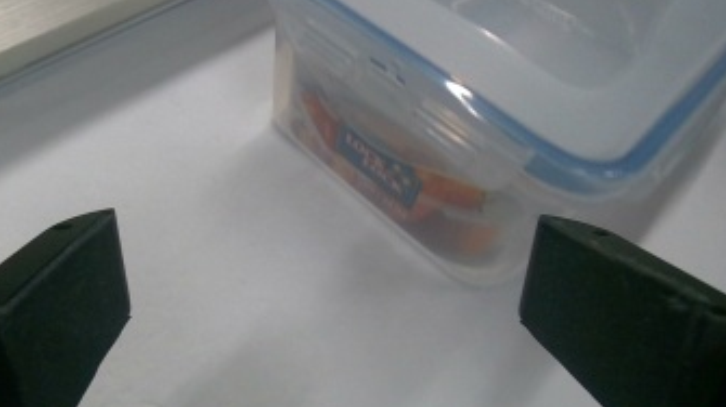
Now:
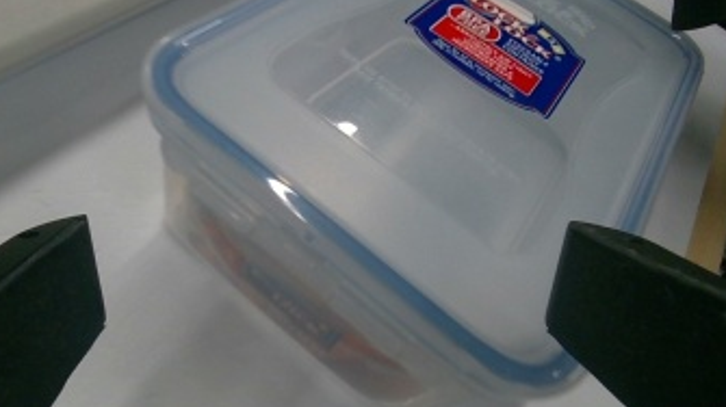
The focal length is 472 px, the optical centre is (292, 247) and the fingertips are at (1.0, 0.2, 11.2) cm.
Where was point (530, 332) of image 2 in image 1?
[600, 147]
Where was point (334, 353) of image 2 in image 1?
[416, 212]
